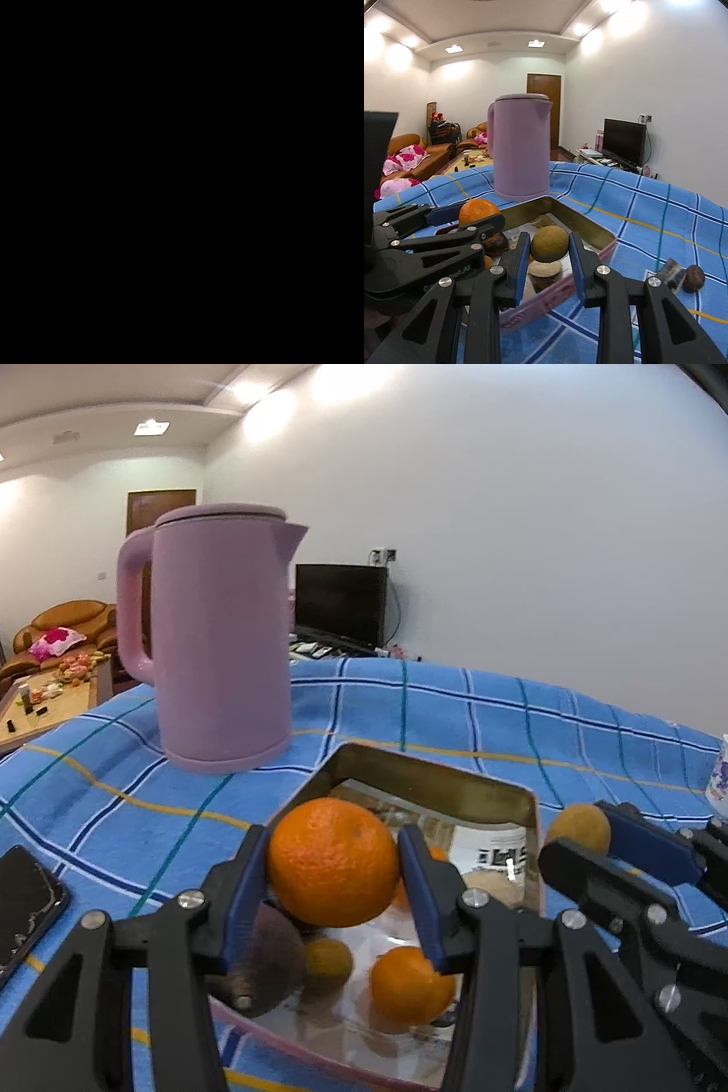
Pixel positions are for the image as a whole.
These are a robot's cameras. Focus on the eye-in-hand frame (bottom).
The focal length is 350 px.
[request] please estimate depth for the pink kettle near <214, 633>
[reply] approx. 0.24m
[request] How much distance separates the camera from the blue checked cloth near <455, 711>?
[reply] approx. 0.38m
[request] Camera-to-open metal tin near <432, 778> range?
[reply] approx. 0.24m
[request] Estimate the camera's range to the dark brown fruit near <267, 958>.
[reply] approx. 0.10m
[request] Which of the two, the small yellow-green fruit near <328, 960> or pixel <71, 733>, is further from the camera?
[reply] pixel <71, 733>
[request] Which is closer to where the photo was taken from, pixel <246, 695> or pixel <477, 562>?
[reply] pixel <246, 695>
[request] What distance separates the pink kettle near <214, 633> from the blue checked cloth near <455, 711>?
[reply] approx. 0.26m
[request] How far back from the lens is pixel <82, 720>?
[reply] approx. 0.27m
